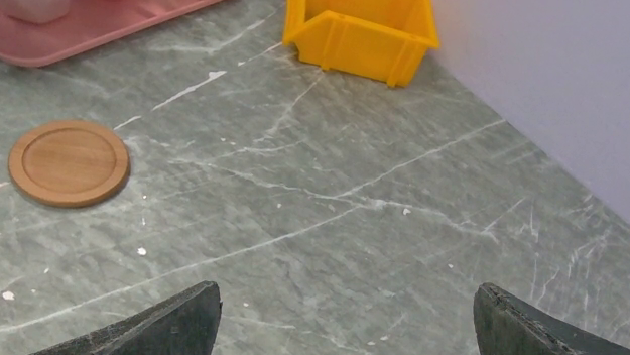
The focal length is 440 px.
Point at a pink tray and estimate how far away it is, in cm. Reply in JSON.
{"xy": [29, 44], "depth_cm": 42.1}
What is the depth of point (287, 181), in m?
0.452
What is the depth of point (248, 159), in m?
0.448
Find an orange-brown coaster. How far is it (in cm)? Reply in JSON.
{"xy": [68, 160], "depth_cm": 37.8}
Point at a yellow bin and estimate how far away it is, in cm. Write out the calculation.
Position in the image: (368, 38)
Opposite edges: (283, 42), (438, 42)
Apparent size = 438 - 283 = 155 px
Physical size ≈ 18.4 cm
Depth = focal length × physical size / apparent size = 440 × 18.4 / 155 = 52.2 cm
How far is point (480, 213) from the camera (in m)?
0.523
